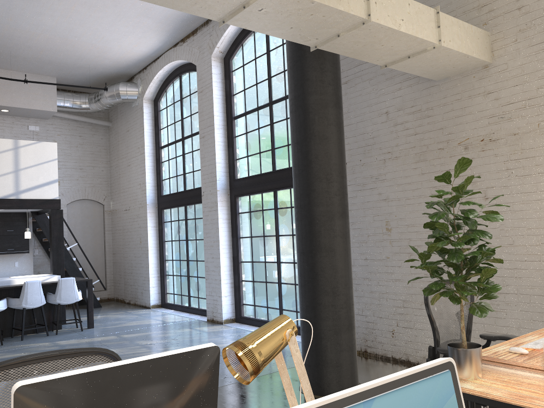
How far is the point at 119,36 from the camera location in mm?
9265

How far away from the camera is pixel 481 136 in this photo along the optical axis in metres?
4.67

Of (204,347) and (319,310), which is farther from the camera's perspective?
(319,310)

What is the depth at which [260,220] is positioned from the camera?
803 centimetres

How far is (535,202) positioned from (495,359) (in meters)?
2.15

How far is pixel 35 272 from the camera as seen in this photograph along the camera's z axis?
11.4 m

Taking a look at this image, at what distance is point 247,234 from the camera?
8317 mm

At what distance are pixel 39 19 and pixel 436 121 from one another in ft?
23.2

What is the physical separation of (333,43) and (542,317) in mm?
2956

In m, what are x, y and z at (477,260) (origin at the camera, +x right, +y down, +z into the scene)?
(1.01, 0.28, 2.38)

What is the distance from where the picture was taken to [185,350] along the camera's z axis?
120 cm

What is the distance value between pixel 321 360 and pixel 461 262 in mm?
2339

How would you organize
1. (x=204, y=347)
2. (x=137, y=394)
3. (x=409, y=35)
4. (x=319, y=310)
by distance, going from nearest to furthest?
(x=137, y=394) < (x=204, y=347) < (x=409, y=35) < (x=319, y=310)

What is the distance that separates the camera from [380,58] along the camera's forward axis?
4.30 m

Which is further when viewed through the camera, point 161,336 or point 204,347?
point 161,336

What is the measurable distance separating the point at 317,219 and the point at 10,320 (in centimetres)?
635

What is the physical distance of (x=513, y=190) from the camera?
443 centimetres

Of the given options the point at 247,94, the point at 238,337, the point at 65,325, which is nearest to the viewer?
the point at 238,337

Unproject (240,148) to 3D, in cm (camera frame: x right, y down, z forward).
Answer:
(-55, -96, 849)

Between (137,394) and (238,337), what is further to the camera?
(238,337)

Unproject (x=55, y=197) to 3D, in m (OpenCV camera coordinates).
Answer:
(-4.16, -0.13, 9.31)

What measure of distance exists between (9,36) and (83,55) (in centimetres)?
144

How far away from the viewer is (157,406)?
1.14 metres
